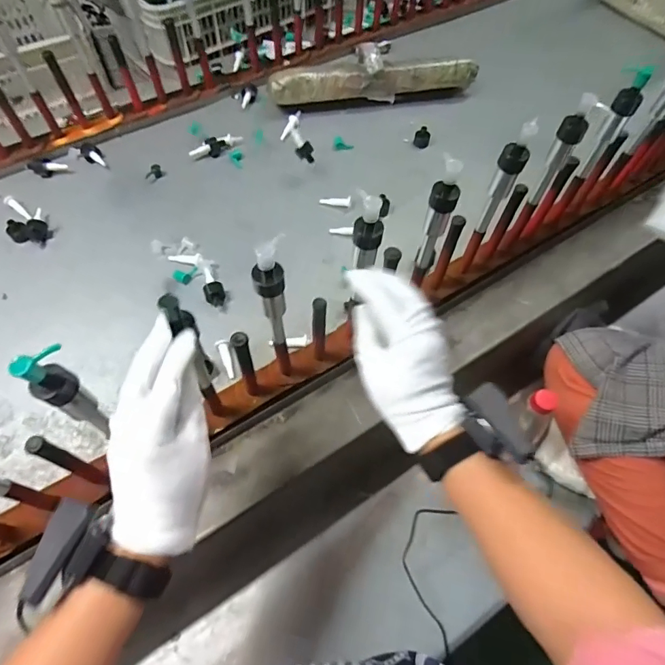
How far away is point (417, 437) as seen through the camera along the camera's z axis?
16.13 inches

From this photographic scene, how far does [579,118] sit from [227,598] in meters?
0.776

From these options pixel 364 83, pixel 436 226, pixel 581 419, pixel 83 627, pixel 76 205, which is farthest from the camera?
pixel 364 83

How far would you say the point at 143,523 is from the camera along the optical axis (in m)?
0.338

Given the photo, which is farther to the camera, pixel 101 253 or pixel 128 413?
pixel 101 253

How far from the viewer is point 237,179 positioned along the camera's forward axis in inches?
32.66

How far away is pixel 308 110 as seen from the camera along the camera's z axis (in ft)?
2.948

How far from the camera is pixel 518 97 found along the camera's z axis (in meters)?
0.894

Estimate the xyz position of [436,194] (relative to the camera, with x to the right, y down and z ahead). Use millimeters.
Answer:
(112, -148, 488)

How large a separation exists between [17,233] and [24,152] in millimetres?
180

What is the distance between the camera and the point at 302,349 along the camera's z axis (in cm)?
61.6

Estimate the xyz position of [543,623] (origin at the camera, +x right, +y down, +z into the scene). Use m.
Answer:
(0.155, 0.213, 0.333)

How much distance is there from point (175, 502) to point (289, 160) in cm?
66.3

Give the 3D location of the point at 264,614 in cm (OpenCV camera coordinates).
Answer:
(-9.5, 39.3, 63.2)

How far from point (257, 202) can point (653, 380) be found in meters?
0.678

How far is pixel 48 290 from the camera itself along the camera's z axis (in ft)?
2.278

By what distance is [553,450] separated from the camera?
0.736 m

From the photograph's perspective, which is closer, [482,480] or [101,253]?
[482,480]

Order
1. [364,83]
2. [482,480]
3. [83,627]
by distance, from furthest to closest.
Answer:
1. [364,83]
2. [482,480]
3. [83,627]

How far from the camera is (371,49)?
858 mm

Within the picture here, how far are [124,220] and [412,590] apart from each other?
73.7 centimetres

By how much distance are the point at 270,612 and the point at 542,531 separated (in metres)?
0.444

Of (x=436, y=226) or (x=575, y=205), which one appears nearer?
(x=436, y=226)
